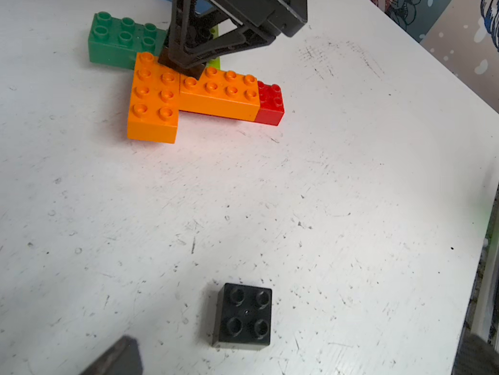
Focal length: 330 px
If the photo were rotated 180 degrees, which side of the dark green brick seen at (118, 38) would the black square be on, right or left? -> left
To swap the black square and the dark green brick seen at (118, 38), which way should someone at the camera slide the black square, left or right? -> left
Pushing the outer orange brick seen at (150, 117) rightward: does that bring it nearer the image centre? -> yes
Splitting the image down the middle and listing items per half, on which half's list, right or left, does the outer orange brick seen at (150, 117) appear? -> left
